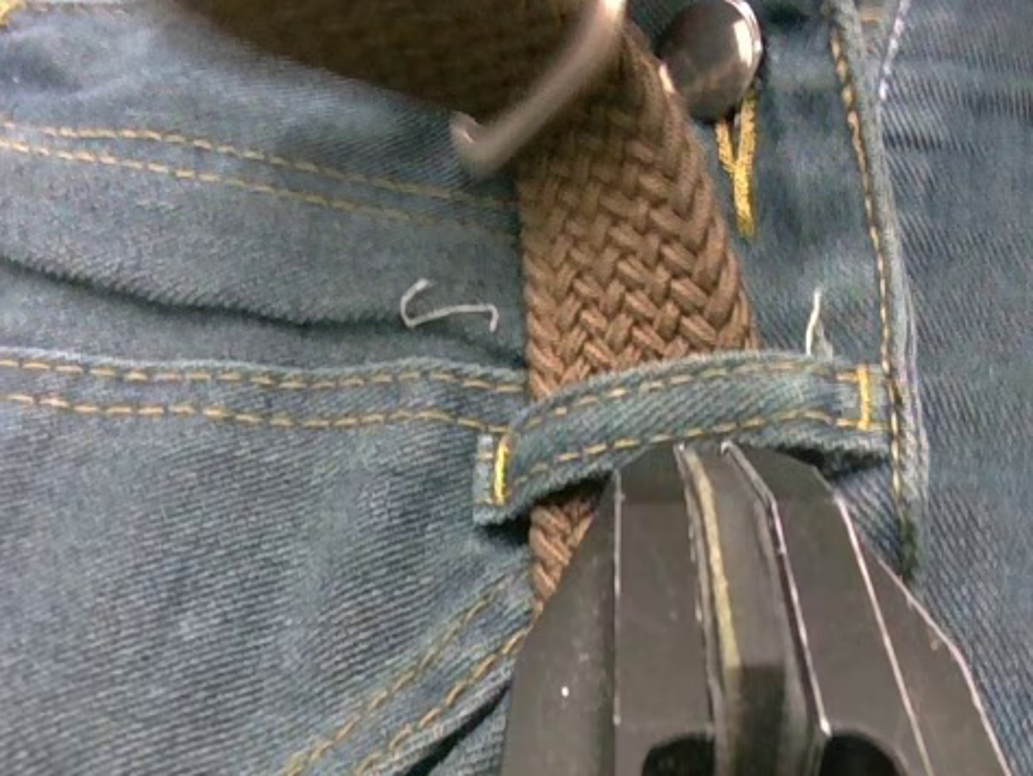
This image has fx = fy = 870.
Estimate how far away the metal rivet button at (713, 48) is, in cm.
12.5
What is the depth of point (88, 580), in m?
0.09
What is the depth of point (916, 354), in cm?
10.4
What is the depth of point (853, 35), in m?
0.12
